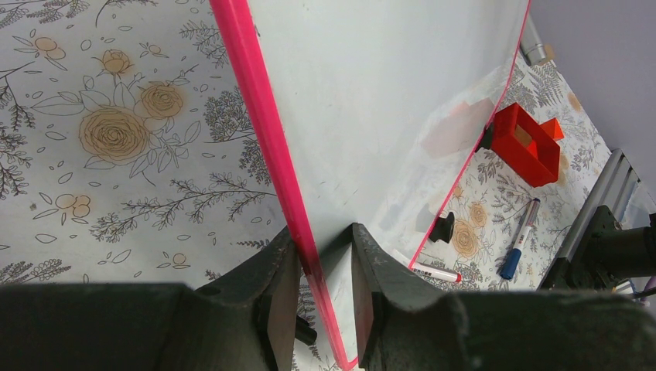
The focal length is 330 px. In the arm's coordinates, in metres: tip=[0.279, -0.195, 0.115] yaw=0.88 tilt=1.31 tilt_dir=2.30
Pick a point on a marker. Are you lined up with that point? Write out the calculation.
Marker: at (507, 273)
Spot straight below the gripper: (324, 230)
Error right in the picture ≈ 0.276 m
Error up in the picture ≈ 0.013 m (measured in the arm's xy plane; from this camera angle, the point appears below the landing spot)
Picture right, in the arm's axes = (cos(yaw), sin(yaw)) = (cos(0.88), sin(0.88)) = (0.637, 0.771)
Picture up, in the arm's axes = (-sin(yaw), cos(yaw)) = (-0.771, 0.637)
Move = error right × picture right + error up × picture up = 0.276 × (0.637, 0.771) + 0.013 × (-0.771, 0.637) = (0.166, 0.221) m
Target = tip + move = (0.279, -0.195) + (0.166, 0.221) = (0.445, 0.026) m
Length of the move = √(0.166² + 0.221²) = 0.276 m
Lined up (within 0.02 m)? 0.276 ≥ 0.02, so no
